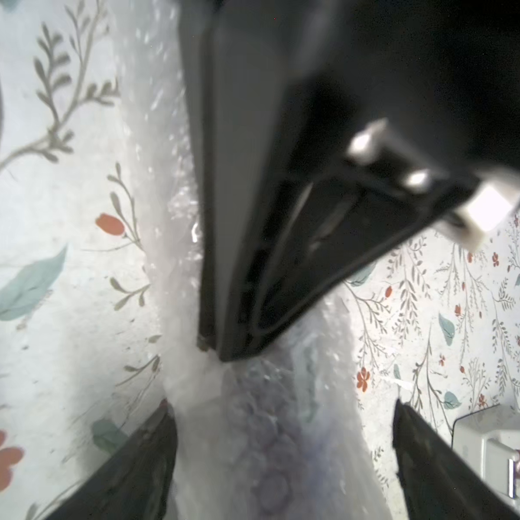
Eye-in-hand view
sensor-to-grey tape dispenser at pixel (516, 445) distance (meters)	0.259
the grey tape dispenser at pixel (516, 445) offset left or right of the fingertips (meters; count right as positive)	+0.201
